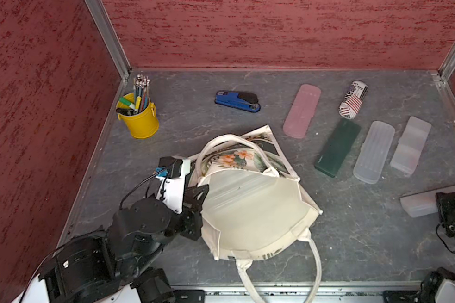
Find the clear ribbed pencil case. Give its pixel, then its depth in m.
(375, 149), 1.017 m
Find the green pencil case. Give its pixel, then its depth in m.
(339, 146), 1.033 m
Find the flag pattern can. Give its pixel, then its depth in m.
(348, 108), 1.088 m
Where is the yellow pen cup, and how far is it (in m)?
(135, 107), 0.987 m
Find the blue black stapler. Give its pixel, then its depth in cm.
(240, 99), 109.9 cm
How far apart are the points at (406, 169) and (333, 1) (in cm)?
54.7
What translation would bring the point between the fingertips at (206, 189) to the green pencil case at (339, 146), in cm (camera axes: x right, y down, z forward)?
33.8, -3.9, 36.4
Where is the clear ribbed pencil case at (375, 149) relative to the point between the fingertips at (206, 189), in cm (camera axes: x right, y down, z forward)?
44.5, -3.1, 34.8
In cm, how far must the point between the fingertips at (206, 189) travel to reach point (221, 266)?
26.9
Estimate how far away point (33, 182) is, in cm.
79.0
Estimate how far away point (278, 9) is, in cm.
105.2
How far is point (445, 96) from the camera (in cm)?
120.9
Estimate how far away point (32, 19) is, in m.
0.781
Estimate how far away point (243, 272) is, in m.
0.705
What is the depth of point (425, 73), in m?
1.237
